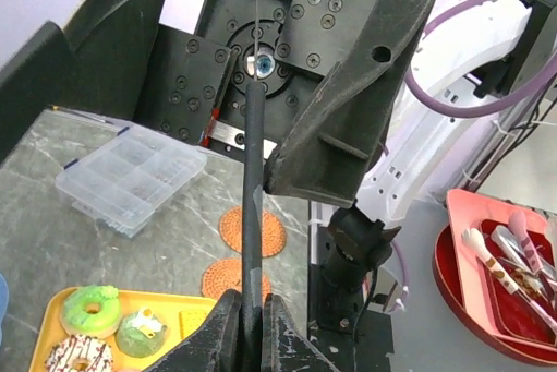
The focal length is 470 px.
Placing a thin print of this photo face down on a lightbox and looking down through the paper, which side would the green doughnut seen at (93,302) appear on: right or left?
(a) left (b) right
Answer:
b
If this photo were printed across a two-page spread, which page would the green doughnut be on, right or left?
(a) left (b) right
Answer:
a
